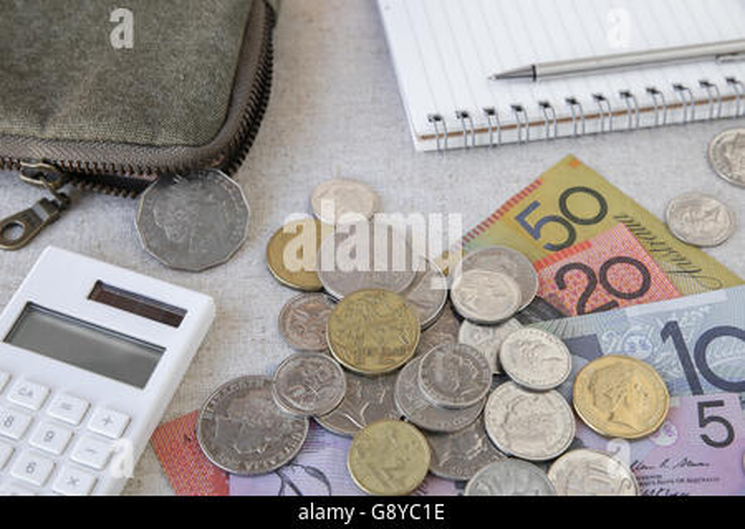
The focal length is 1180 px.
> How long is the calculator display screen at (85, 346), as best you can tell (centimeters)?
About 3.9 cm, I think.
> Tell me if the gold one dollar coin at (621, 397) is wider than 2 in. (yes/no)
no
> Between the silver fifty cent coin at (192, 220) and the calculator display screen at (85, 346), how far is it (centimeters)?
Looks like 4.8 cm.
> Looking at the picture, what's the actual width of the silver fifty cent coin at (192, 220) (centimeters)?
roughly 3.2 cm
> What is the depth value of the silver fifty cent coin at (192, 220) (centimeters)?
The camera is 33.6 cm from the silver fifty cent coin at (192, 220).
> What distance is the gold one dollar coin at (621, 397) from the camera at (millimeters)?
It's about 312 mm away.
